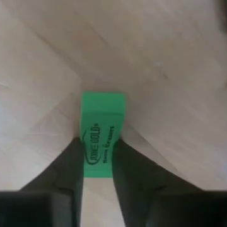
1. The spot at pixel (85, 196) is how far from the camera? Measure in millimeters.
105 mm
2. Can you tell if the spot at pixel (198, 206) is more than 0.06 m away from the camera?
no
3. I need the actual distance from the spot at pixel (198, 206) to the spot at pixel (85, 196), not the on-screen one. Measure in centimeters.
8 cm
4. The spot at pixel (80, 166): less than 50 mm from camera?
no
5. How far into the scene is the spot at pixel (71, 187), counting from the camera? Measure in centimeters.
6 cm
